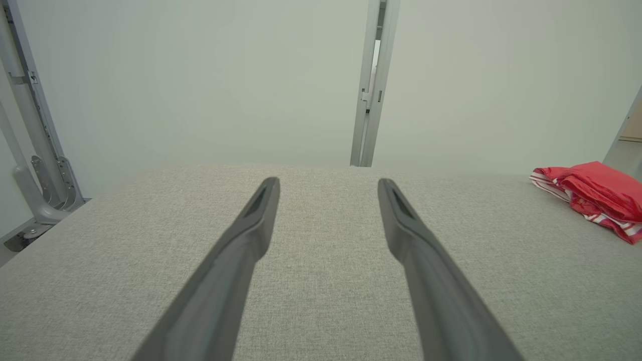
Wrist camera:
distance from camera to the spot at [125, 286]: 23.9 centimetres
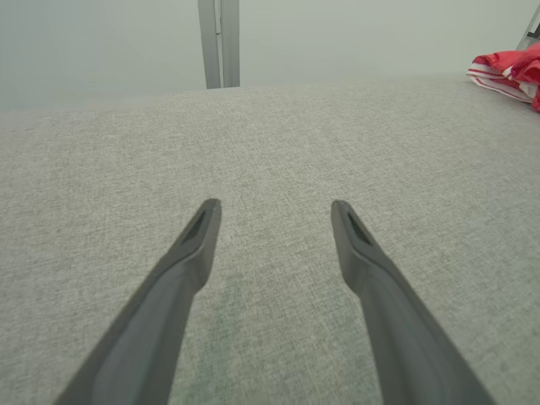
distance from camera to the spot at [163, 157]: 19.9 centimetres
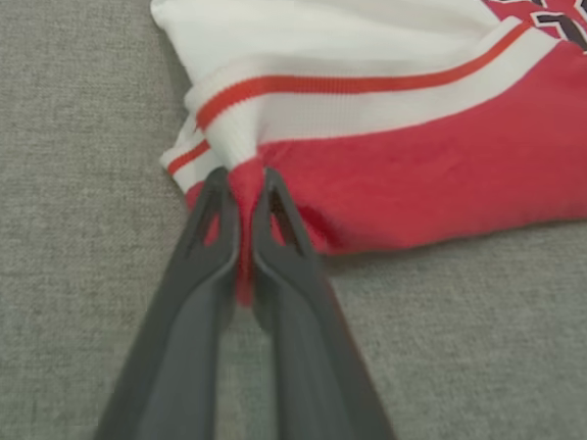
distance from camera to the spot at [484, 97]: 16.8 centimetres
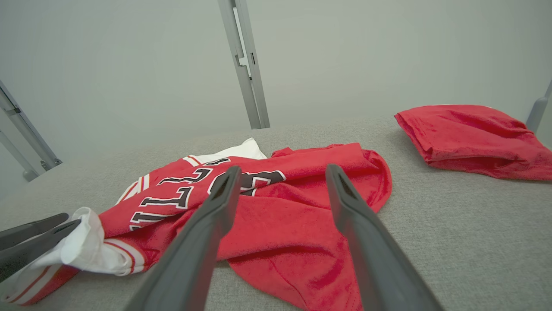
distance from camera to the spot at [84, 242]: 16.8 centimetres
